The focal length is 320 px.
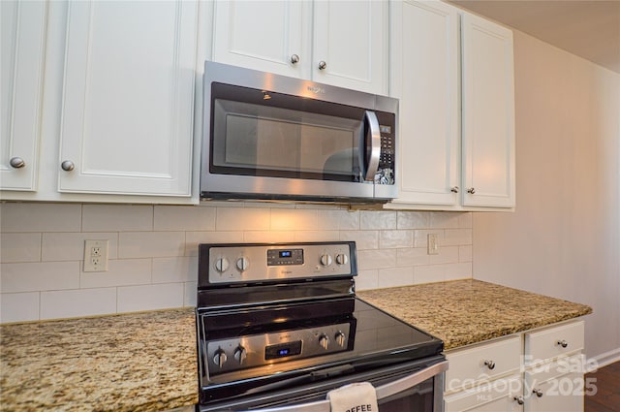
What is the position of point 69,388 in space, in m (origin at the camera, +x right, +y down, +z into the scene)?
(-0.53, 0.40, 0.70)

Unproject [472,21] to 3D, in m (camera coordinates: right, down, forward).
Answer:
(0.80, -0.91, 1.59)

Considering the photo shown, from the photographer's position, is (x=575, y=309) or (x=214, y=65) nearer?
(x=214, y=65)

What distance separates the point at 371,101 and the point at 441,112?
1.47 ft

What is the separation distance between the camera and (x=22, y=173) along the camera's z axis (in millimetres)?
860

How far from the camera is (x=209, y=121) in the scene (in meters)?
1.00

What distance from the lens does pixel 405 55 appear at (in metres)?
1.40

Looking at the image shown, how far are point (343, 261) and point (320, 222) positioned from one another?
21 cm

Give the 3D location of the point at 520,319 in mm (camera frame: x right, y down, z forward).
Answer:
(825, 444, 1256)

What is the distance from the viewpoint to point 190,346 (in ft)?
3.09

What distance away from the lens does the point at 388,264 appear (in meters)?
1.71

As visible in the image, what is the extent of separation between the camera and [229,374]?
0.79 m

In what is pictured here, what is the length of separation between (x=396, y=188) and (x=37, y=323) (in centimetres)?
138

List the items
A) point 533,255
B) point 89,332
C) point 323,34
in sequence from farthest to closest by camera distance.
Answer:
point 533,255 → point 323,34 → point 89,332

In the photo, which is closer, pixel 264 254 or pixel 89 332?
pixel 89 332

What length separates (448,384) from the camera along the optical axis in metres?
1.08

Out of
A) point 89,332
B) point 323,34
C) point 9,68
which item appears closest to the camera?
point 9,68

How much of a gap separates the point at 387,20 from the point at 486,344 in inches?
52.8

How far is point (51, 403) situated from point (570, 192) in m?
3.22

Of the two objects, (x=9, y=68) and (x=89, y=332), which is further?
(x=89, y=332)

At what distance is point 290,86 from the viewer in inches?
43.6

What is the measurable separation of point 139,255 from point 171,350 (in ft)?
1.57

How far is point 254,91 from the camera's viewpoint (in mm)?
1062
